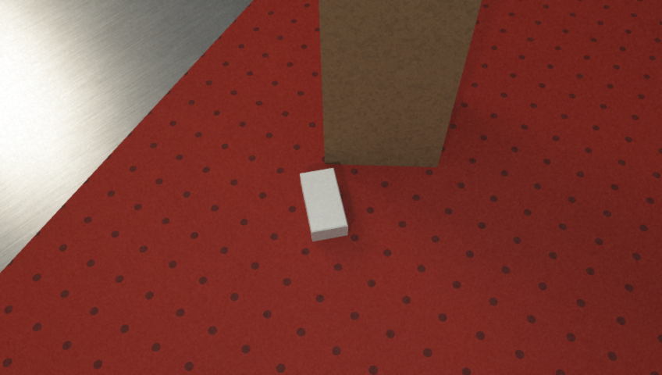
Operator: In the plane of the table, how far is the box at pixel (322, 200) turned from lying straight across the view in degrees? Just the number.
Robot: 79
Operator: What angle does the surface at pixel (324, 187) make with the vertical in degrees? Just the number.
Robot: 90
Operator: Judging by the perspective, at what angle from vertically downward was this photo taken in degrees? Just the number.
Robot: 33
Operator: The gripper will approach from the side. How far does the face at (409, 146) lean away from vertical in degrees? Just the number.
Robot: 0
